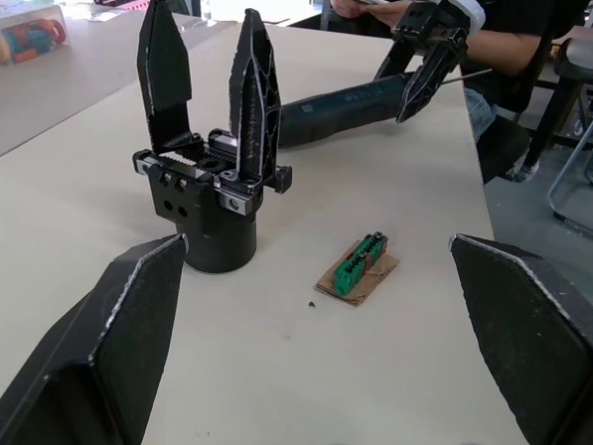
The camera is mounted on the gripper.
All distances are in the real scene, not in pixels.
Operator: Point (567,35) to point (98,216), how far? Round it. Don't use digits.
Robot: one hundred thirty-one centimetres
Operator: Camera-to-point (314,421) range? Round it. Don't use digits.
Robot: seventeen centimetres
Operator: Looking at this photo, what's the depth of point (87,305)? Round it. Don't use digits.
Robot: seven centimetres
